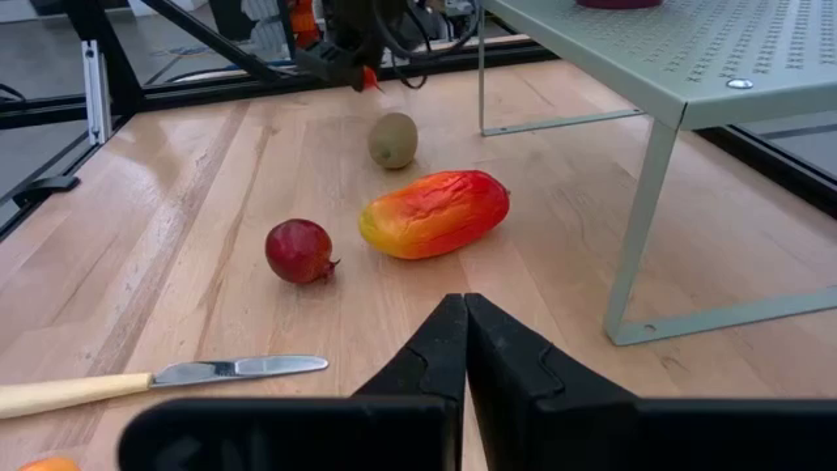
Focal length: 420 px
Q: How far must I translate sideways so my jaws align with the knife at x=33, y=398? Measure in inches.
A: With respect to the gripper tips, the lateral displacement of the knife at x=33, y=398 is 9.7 in left.
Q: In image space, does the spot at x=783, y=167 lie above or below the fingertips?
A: The spot at x=783, y=167 appears above the fingertips in the photo.
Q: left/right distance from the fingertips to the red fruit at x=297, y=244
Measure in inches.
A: In the left-right direction, the red fruit at x=297, y=244 is displaced from the claw by 4.0 in left.
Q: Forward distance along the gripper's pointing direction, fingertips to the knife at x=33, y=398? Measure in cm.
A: Looking down the gripper's axis, the fingertips are behind the knife at x=33, y=398 by 10.5 cm.
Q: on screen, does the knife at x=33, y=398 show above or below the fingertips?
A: In the 2D image, the knife at x=33, y=398 is below the fingertips.
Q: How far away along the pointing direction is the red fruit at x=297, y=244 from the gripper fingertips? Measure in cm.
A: Moving straight along its axis, the tool tip reaches the level of the red fruit at x=297, y=244 after 18.8 cm.
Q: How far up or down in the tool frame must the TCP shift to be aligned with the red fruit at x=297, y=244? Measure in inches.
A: The up/down offset of the red fruit at x=297, y=244 from the tool axis, in the tool frame, is 2.2 in down.
